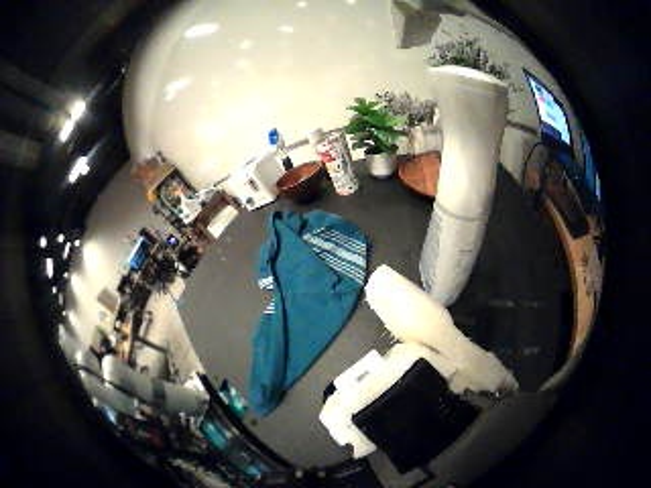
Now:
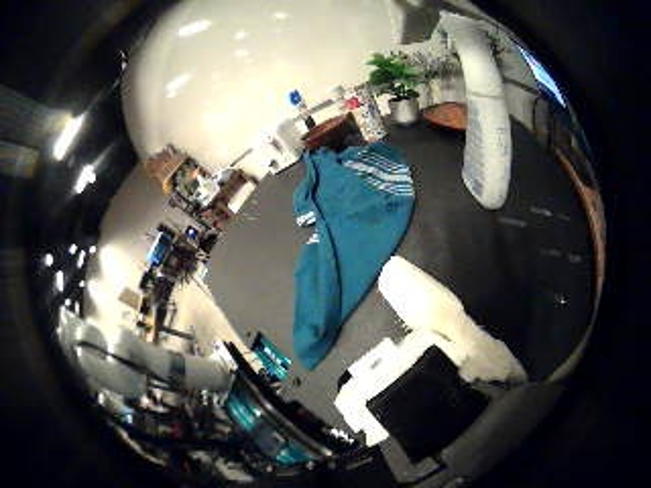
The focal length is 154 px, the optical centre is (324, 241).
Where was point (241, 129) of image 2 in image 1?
[226, 151]
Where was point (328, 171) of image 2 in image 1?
[288, 241]
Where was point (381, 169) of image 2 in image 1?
[339, 246]
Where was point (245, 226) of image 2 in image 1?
[216, 266]
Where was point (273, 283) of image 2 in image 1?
[236, 339]
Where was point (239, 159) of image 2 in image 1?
[222, 180]
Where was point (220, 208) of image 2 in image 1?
[200, 229]
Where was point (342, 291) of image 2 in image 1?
[287, 364]
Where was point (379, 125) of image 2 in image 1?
[351, 179]
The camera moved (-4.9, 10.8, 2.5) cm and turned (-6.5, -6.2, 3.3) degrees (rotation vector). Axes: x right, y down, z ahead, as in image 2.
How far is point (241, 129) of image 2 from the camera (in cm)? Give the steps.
Match in image 1: (226, 151)
Lens distortion: too large to triangulate
Estimated depth ≈ 93.1 cm
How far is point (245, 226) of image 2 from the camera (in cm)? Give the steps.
Match in image 1: (216, 266)
Lens distortion: too large to triangulate
Estimated depth ≈ 52.0 cm
